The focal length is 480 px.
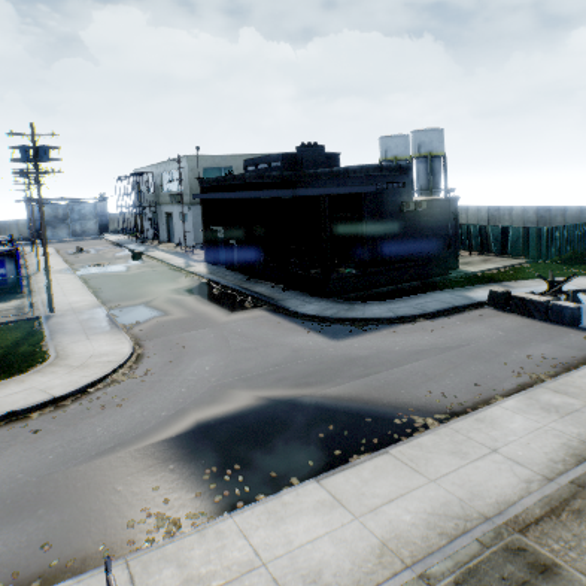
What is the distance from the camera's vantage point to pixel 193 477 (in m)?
10.9

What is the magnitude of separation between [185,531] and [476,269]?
27410 millimetres

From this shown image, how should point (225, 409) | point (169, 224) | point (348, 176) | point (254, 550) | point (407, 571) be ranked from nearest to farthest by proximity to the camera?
point (407, 571) < point (254, 550) < point (225, 409) < point (348, 176) < point (169, 224)

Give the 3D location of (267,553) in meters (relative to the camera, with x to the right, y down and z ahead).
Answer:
(-0.40, 4.21, 8.37)

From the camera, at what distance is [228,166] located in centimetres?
5107

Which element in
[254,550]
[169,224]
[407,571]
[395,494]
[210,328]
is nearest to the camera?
[407,571]

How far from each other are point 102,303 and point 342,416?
1993 cm

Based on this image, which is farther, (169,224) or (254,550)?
(169,224)

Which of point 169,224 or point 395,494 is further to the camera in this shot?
point 169,224

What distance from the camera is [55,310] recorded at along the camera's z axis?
26.5m

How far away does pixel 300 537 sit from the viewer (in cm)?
868

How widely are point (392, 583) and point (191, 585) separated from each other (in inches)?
120

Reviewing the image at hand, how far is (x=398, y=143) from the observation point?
6211 centimetres

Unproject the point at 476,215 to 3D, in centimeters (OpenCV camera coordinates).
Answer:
(1786, -768, 4543)

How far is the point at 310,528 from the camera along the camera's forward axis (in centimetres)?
887

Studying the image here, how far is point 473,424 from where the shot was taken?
12.0m

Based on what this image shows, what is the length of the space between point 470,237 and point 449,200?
9.48 m

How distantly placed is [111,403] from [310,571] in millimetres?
9091

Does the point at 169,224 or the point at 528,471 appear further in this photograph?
the point at 169,224

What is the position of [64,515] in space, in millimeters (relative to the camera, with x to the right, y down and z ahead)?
(-4453, 4273, 9997)

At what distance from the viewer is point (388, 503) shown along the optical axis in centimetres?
938

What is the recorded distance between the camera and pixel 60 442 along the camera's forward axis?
12.8m

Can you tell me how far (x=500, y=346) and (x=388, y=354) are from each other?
4149mm
